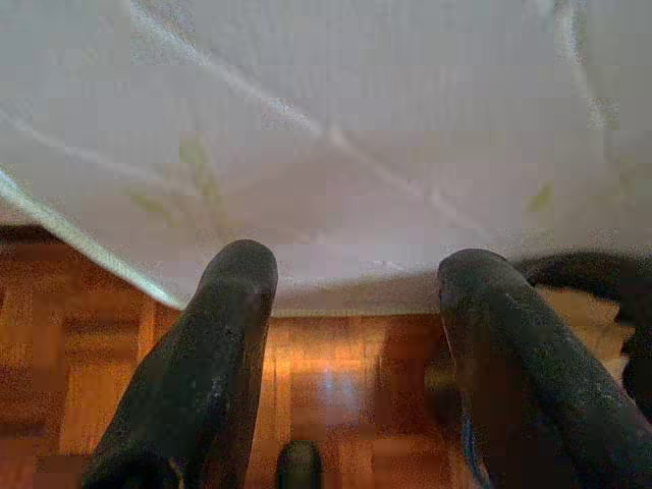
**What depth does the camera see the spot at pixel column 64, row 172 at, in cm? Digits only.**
24.7

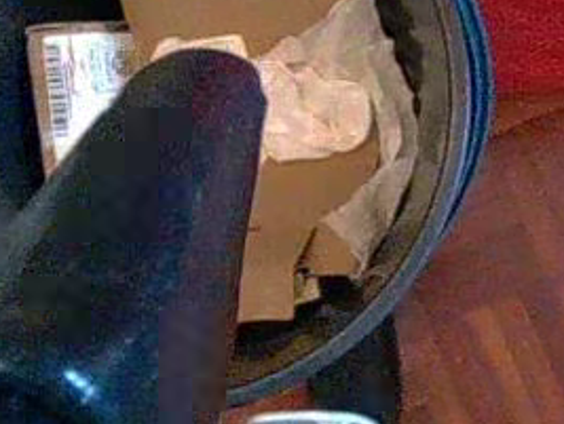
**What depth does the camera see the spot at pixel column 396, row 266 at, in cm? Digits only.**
38.2

